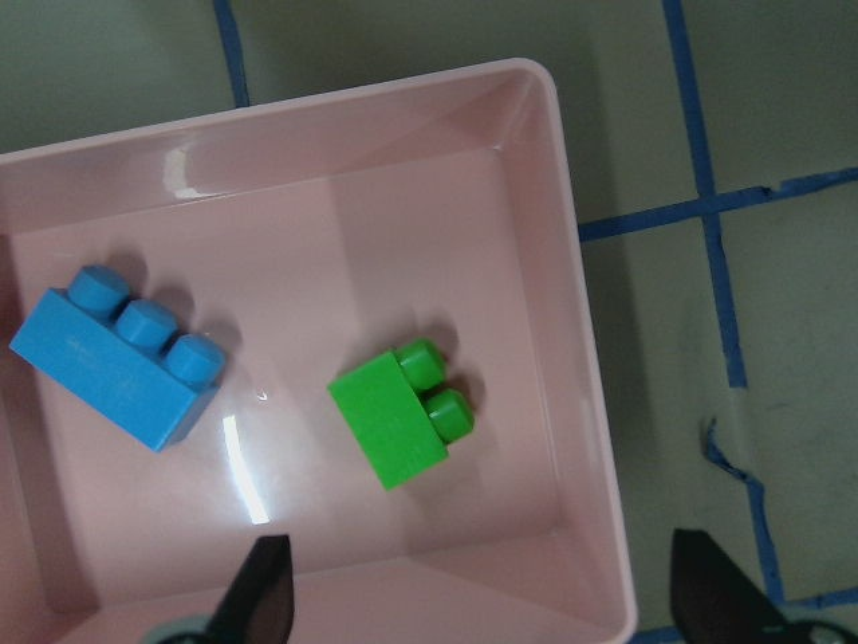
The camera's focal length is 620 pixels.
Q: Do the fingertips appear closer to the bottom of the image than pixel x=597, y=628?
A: No.
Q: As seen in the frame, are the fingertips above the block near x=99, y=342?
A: No.
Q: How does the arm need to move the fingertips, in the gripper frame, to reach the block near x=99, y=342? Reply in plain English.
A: 179mm to the left, 30mm up and 156mm forward in the gripper frame.
